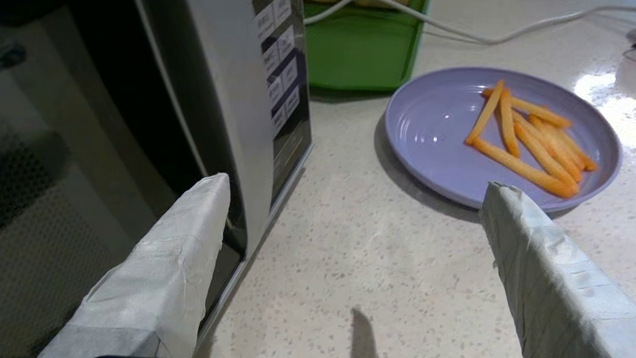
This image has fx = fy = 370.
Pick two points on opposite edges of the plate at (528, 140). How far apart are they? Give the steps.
Real span ≈ 19.1 cm
Edge pixels: (387, 132), (620, 146)
Span in pixels = √((620 − 387)² + (146 − 132)²) = 233 px
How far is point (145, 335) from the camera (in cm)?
6.9
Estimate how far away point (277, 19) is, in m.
0.199
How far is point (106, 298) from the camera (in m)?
0.076
